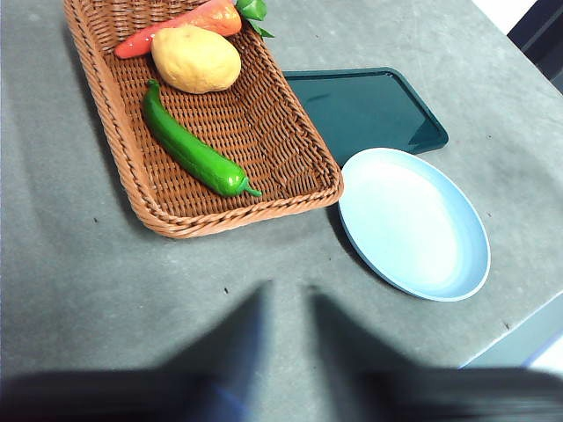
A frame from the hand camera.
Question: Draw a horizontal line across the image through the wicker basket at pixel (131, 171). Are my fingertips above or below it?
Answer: below

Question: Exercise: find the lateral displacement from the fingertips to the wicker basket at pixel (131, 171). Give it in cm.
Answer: left: 11 centimeters

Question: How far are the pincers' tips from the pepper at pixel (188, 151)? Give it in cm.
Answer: 26 centimeters

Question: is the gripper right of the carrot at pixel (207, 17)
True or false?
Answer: true

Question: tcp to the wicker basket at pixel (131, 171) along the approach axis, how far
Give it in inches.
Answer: 7 inches

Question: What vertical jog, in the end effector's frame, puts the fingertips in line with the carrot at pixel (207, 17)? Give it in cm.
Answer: up: 12 centimeters

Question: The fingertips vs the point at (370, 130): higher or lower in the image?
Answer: lower

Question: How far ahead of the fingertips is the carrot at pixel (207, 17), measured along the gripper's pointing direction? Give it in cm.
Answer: 35 centimeters

